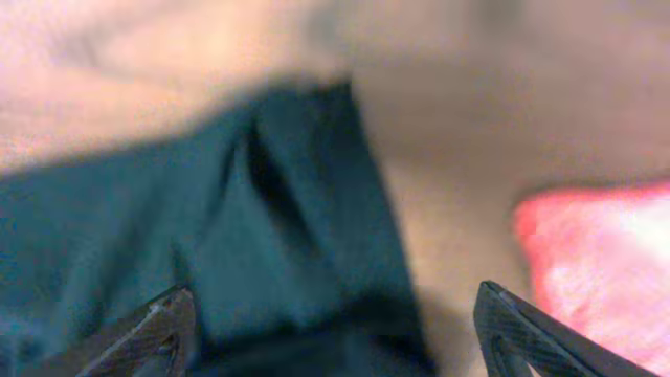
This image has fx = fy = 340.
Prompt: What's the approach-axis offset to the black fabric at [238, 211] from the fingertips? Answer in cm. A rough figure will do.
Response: 9 cm

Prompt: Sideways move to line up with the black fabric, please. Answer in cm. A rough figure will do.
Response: left 5 cm

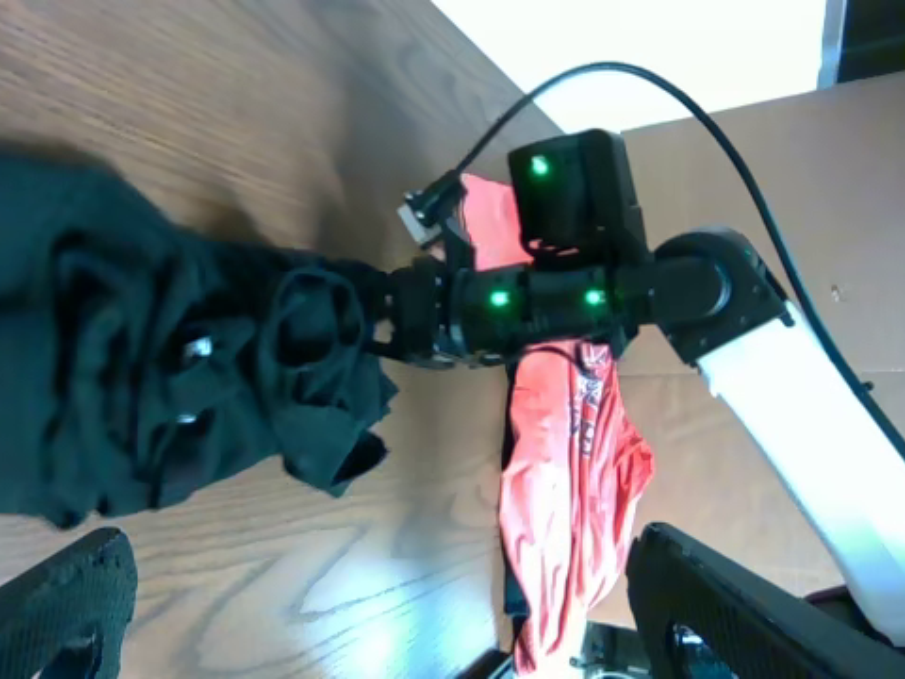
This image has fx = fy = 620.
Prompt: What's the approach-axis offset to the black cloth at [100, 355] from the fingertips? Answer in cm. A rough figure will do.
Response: 19 cm

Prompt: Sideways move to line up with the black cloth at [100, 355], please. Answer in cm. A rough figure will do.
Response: left 14 cm

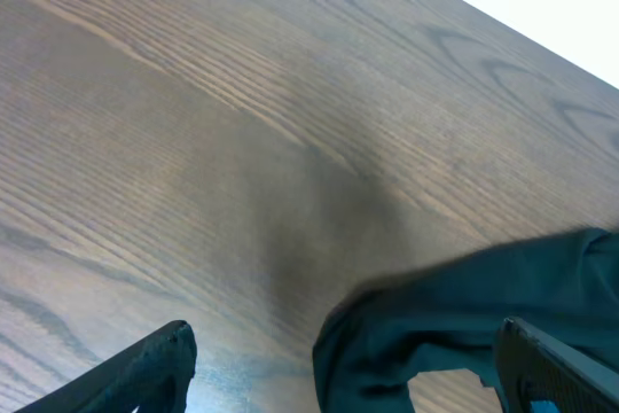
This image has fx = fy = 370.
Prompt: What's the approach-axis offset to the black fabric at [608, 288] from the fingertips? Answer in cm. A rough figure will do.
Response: 24 cm

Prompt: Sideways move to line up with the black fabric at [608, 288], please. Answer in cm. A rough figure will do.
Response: right 27 cm

